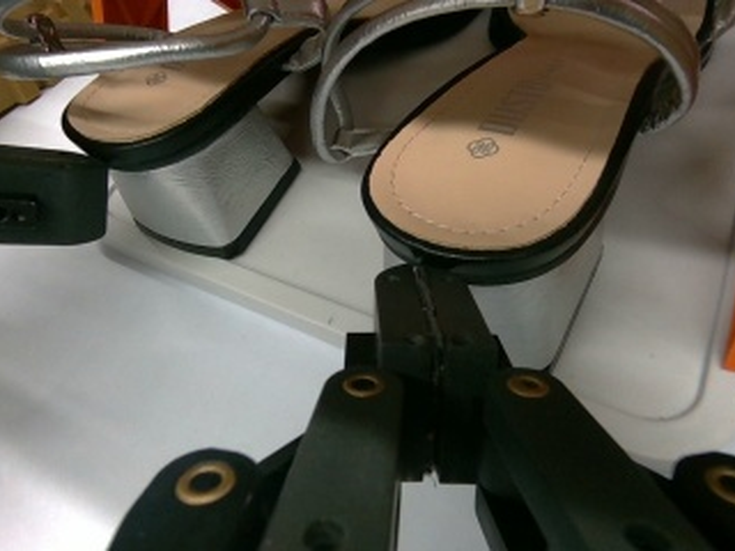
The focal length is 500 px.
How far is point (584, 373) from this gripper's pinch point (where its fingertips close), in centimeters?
5.5

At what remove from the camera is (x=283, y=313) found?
6.35 inches

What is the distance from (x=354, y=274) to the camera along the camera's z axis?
164mm

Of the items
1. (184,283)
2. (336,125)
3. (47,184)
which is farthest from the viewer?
(184,283)

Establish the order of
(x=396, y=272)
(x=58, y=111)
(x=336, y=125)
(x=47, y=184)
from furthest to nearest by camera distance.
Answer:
(x=58, y=111), (x=336, y=125), (x=47, y=184), (x=396, y=272)

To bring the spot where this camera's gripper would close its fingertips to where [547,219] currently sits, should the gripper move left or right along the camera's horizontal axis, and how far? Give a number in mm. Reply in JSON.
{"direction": "right", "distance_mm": 21}

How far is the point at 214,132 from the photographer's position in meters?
0.149

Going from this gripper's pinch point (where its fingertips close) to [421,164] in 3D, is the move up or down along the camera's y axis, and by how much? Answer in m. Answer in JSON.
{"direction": "up", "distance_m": 0.028}

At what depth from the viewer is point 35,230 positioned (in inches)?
5.46

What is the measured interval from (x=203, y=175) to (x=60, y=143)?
0.501 feet

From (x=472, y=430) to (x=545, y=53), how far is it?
107 millimetres

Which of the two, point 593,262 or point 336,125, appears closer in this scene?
point 593,262

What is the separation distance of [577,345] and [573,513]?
0.097 m

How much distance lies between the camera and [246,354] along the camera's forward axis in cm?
16.7

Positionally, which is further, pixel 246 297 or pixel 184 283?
pixel 184 283

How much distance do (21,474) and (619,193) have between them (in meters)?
0.212

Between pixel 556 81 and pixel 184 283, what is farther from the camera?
pixel 184 283

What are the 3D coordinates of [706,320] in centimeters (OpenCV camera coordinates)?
(9.1, 1.2, 13.3)

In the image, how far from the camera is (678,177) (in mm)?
159

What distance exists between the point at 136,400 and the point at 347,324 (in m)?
0.076

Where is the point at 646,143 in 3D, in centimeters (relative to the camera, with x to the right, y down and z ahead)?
(9.6, -4.5, 16.9)

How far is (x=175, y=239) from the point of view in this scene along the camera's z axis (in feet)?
0.585

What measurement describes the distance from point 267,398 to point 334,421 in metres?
0.101

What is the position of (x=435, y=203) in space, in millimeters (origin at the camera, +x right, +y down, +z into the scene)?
(12, -13, 89)

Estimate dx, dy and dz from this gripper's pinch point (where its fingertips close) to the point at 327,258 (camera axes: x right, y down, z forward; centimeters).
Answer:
(-2.3, -1.2, 5.8)

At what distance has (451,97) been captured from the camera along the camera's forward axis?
11.2cm

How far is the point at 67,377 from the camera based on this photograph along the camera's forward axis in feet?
0.578
